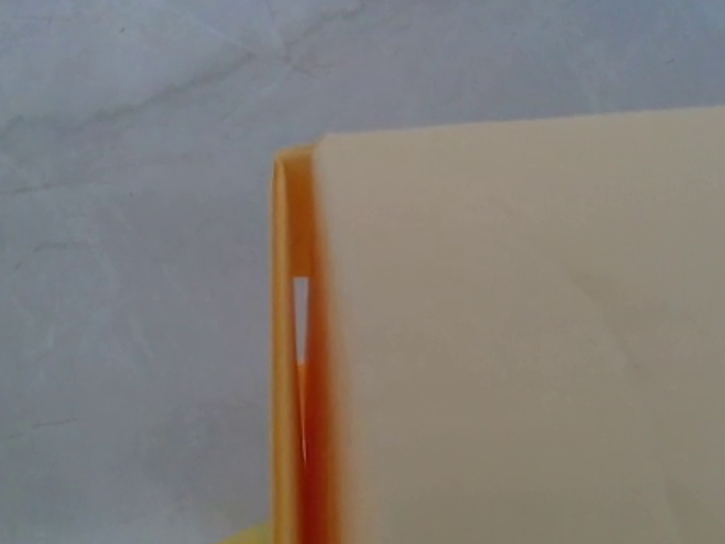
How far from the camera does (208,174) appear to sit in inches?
6.50

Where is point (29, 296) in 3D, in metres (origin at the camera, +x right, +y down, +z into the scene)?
(-0.077, 0.006, 0.149)

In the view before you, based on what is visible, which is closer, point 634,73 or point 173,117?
point 173,117

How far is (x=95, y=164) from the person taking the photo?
0.16 m

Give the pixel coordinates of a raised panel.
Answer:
(565, 414)

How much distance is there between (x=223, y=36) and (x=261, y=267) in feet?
0.21

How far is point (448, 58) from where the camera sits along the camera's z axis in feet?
0.62

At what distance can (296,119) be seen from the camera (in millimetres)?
174

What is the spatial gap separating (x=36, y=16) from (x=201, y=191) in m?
0.06

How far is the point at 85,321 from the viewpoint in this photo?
0.15m

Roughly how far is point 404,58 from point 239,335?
0.09 metres

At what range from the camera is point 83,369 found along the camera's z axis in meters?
0.15

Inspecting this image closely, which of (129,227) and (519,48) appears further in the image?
(519,48)

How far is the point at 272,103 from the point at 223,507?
3.98 inches

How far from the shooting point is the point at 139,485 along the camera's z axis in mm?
143

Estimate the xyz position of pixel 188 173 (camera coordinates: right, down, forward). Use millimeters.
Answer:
(-43, -24, 164)

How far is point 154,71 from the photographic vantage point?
0.554 ft

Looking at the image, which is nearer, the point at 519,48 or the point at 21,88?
the point at 21,88
